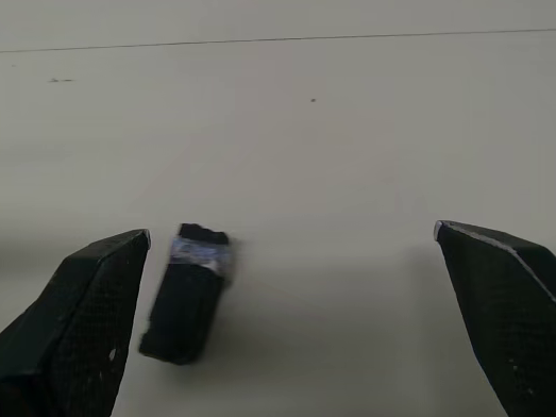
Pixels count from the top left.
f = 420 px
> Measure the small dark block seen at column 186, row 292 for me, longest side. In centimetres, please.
3.6 centimetres
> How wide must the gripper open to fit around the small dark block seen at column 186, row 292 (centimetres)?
1.6 centimetres
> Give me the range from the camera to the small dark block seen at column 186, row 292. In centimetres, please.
10.8 centimetres
